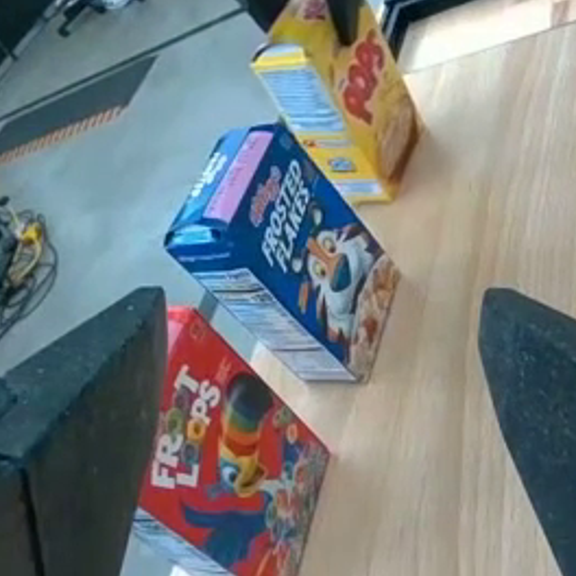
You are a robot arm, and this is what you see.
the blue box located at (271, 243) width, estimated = 79 millimeters
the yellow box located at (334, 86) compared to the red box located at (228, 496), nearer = the red box
